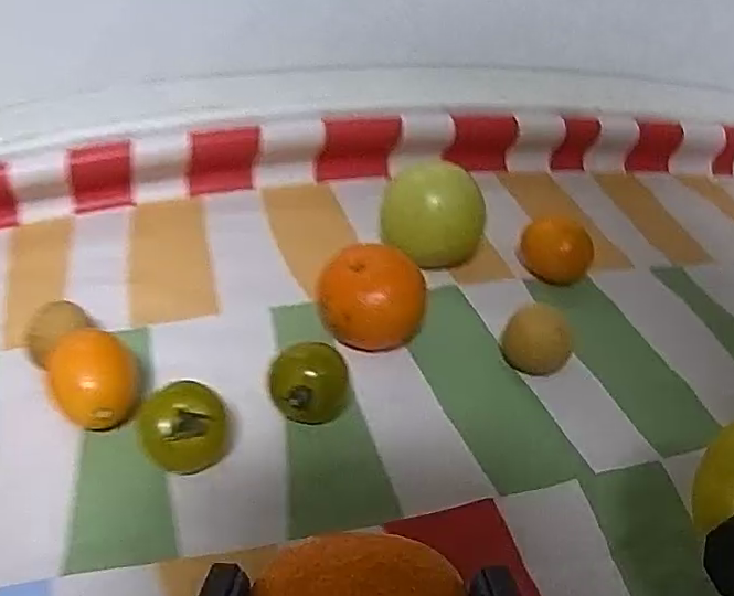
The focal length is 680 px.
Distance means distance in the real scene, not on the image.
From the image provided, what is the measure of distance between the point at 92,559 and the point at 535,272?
0.23m

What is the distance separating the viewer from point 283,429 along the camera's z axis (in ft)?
0.75

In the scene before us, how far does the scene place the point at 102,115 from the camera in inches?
13.36

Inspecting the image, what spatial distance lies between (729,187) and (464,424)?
33.8 cm

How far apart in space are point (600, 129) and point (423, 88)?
4.59 inches

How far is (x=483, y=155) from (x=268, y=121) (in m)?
0.13

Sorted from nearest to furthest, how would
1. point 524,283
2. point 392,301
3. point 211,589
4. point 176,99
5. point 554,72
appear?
point 211,589, point 392,301, point 524,283, point 176,99, point 554,72

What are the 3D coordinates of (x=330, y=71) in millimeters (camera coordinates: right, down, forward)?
(-20, -129, 369)

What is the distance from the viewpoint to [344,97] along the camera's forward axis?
1.228ft

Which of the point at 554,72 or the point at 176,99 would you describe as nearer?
the point at 176,99

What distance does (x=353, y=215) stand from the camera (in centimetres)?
35.2

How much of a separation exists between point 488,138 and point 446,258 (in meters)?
0.12

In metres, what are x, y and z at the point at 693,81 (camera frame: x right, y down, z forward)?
(0.234, -0.166, 0.437)

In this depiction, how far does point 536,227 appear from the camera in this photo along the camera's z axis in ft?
1.02

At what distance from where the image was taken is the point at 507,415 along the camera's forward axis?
24.1 centimetres

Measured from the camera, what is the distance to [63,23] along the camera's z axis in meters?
0.30

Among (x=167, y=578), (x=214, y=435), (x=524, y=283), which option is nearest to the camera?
(x=167, y=578)

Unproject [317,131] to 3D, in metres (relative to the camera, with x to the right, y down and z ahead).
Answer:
(-0.026, -0.089, 0.356)

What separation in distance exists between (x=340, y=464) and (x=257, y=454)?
0.03 m

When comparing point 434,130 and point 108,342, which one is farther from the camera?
point 434,130

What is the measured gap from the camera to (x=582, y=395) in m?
0.25

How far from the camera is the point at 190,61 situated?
34.1cm

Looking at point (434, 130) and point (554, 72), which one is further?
point (554, 72)
